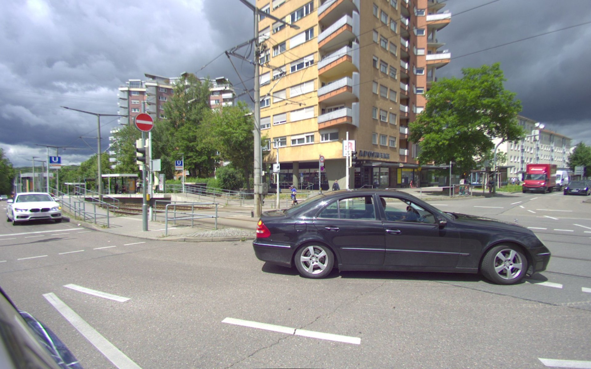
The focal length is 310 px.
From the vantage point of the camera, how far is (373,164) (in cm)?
3342

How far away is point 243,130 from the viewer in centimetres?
3374

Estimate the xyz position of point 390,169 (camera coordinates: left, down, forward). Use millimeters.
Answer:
(-12692, -1770, 39276)

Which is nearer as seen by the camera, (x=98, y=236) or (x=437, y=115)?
(x=98, y=236)

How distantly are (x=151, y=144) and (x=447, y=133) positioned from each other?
5780cm

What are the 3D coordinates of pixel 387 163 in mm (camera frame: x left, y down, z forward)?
(-12460, -2527, 39476)

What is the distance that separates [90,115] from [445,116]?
35.2 m

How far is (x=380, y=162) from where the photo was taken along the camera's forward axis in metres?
35.7

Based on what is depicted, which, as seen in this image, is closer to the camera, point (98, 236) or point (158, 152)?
point (98, 236)

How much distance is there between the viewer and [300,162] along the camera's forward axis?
38.8m

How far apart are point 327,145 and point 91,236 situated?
24.9 meters

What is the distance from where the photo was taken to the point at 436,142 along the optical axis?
25.5m

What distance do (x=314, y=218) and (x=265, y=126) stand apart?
1369 inches

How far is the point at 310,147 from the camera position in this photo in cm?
3367

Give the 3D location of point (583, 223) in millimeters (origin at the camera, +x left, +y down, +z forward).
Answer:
(-10213, 1370, 10725)

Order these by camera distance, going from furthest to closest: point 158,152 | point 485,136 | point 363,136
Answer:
point 158,152 → point 363,136 → point 485,136

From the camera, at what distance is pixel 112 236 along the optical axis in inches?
373

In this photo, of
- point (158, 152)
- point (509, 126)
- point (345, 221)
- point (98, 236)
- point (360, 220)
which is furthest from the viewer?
point (158, 152)

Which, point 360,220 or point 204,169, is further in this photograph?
point 204,169

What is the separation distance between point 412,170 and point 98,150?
38.5 meters

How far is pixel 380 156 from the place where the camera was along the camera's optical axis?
3502 cm

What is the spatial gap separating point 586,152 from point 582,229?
80.9m

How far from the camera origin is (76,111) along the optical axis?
32.0 metres
